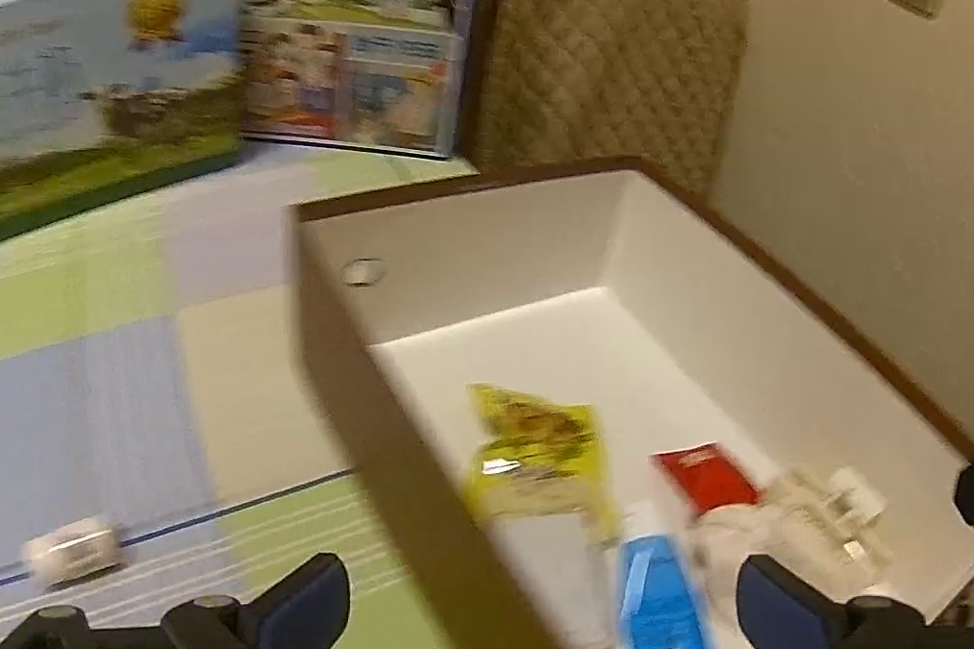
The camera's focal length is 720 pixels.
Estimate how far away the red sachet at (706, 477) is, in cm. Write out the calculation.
Actual span ≈ 3.8 cm
Opposite edges: (681, 497), (732, 458)
Span in the image = √((732 - 681)² + (497 - 458)²) = 64 px
Distance = focal length · actual span / span in the image = 720 · 3.8 / 64 = 42.8 cm
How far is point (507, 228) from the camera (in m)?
0.452
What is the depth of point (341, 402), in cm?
35.7
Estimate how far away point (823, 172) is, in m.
0.861
